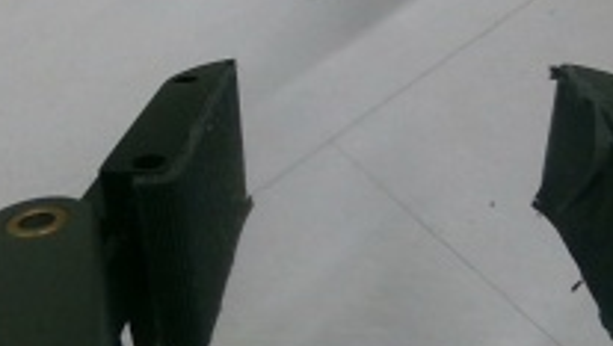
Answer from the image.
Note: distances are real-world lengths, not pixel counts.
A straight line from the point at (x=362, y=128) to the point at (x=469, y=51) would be 49 millimetres long.
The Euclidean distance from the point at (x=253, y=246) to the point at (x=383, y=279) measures 34 millimetres.
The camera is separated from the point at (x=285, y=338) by 149 millimetres.
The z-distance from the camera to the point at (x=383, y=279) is 158 millimetres.
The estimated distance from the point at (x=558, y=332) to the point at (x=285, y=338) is 65 millimetres.
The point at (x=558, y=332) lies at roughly 149 millimetres from the camera.
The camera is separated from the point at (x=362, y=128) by 186 millimetres.
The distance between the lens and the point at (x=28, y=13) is 216 millimetres.
